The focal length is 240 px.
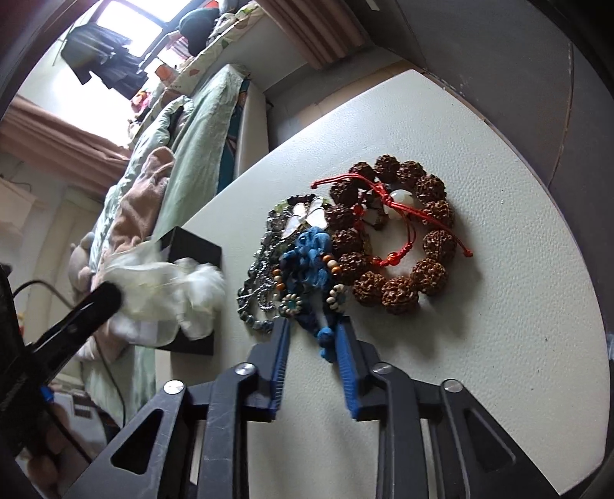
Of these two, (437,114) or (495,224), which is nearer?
(495,224)

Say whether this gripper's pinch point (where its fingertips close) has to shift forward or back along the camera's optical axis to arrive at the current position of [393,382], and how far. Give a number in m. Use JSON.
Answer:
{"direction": "back", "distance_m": 0.062}

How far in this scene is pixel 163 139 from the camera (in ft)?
2.092

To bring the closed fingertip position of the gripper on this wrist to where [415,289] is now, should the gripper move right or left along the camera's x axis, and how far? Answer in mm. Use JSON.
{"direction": "right", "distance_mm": 50}

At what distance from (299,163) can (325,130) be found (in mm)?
44

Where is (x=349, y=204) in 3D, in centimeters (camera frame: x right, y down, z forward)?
(2.5, -3.8, 14.7)

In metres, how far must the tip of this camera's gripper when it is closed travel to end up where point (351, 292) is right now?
0.033

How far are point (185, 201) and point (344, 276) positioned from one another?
0.448 m

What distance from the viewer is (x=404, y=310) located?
112 mm

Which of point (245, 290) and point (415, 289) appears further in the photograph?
point (245, 290)

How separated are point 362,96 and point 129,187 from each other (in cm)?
94.0

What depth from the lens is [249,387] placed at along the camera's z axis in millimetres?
68

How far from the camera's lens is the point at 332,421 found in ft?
0.392

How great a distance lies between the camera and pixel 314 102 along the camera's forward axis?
107.4 cm

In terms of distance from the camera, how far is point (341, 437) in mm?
112

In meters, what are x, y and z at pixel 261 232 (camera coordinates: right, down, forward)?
(-0.045, -0.030, 0.213)

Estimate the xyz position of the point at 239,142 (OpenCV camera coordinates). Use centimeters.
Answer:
(-25.8, -44.2, 75.2)

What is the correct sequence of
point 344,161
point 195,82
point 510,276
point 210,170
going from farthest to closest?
1. point 195,82
2. point 210,170
3. point 344,161
4. point 510,276

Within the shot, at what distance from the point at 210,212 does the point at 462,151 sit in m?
0.291

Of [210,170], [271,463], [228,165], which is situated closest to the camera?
[271,463]

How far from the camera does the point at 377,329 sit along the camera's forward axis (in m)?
0.125

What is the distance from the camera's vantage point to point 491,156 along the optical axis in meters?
0.106

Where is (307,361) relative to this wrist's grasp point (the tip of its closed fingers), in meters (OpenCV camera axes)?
(-0.003, 0.027, 0.015)

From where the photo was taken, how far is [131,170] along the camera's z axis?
69.7cm

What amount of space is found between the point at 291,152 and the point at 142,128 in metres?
1.964

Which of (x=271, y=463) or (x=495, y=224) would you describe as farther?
(x=271, y=463)

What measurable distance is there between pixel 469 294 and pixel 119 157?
228.0cm
